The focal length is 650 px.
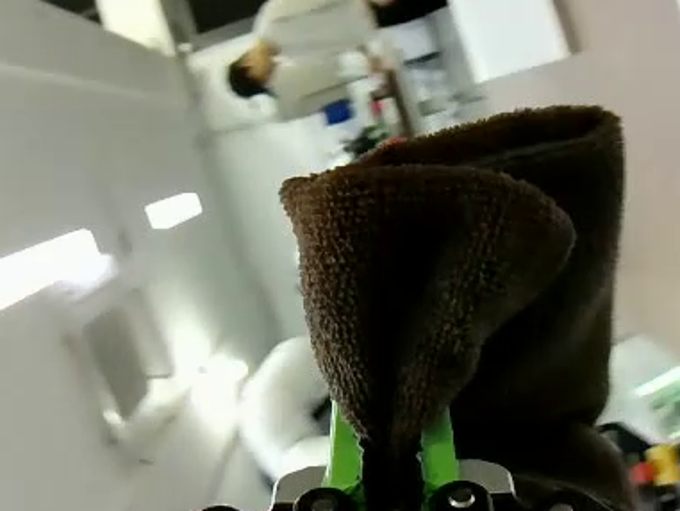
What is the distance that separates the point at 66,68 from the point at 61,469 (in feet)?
8.144

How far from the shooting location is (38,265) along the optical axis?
9.154 feet

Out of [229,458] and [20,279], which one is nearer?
[20,279]

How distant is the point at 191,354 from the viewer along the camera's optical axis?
4110mm

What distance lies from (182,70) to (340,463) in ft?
21.313

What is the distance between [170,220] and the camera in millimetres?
4669

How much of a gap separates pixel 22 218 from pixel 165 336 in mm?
1320

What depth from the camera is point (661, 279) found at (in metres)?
0.585

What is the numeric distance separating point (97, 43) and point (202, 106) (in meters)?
1.973

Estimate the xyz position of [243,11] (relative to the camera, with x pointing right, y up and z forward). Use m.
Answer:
(-0.994, 2.461, 6.256)

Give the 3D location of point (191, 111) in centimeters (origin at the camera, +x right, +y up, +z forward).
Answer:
(-145.0, 138.9, 613.9)

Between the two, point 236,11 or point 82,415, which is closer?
point 82,415

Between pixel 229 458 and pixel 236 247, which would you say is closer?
pixel 229 458

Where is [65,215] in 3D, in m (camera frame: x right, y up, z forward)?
(-1.425, 0.201, 3.174)

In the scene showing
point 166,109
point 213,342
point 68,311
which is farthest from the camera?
point 166,109

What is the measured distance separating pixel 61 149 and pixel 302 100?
3.220 meters

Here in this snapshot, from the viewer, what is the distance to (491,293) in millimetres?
118

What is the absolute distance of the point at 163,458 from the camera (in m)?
3.229

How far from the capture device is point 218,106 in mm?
6256

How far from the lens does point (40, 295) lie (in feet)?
8.935

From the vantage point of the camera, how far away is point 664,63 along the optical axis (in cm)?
43.5

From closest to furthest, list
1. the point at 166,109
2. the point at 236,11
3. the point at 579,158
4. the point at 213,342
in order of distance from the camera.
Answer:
the point at 579,158 < the point at 213,342 < the point at 166,109 < the point at 236,11

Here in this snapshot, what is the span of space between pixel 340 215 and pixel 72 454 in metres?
2.772
